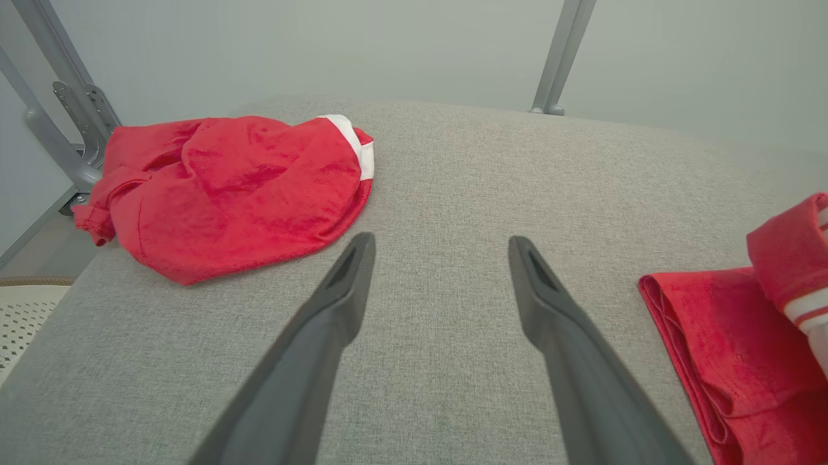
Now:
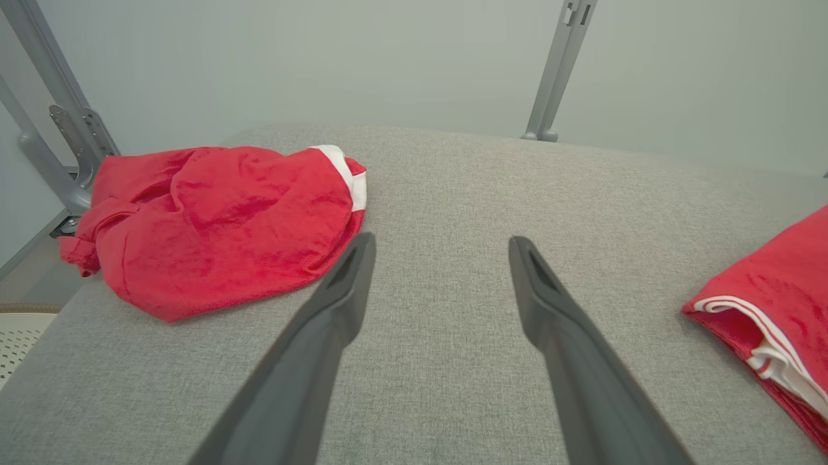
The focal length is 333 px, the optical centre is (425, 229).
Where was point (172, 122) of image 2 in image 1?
[175, 98]
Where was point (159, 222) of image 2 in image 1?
[172, 188]
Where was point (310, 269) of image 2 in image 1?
[320, 235]
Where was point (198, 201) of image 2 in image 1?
[209, 169]
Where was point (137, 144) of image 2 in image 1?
[141, 121]
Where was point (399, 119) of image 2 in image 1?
[403, 93]
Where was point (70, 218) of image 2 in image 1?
[79, 195]
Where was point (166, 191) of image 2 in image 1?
[176, 159]
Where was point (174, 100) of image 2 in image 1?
[177, 75]
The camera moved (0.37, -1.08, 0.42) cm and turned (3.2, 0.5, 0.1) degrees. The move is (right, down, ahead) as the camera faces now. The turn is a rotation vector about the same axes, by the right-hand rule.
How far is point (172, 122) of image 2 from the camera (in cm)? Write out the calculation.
Match in image 1: (175, 98)
Lens distortion: small
With the camera's turn undone = (175, 98) rotated by (-3.2, -0.5, -0.1) degrees = (175, 119)
Disparity in x = 175 - 172 = 3 px, too small to triangulate
Depth by eye ~ 69.1 cm
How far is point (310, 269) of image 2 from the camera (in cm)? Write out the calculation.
Match in image 1: (320, 235)
Lens distortion: small
With the camera's turn undone = (320, 235) rotated by (-3.2, -0.5, -0.1) degrees = (317, 254)
Disparity in y = 254 - 269 = -15 px
Pixels from centre = 254 - 229 = 25 px
Depth = (focal length * move down - pixels from centre * move ahead) / disparity = (333 * (-1.08) - 25 * 0.42) / (-15) = (-359.64 - 10.5) / (-15) = -370.14 / (-15) = 24.7 cm
